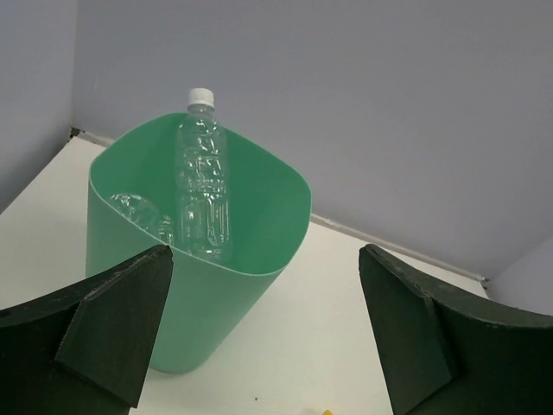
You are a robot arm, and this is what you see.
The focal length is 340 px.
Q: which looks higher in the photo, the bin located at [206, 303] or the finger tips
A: The finger tips are higher in the photo.
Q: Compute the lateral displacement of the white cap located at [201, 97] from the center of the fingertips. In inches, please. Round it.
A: Centering the tool tip on the white cap located at [201, 97] calls for a sideways translation of 3 inches to the left.
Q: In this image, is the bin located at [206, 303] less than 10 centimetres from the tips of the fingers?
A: no
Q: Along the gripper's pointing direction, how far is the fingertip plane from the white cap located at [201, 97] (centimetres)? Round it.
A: For the fingertips to be even with the white cap located at [201, 97], the arm must advance 28 centimetres.
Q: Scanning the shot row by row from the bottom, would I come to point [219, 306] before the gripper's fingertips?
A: Yes.
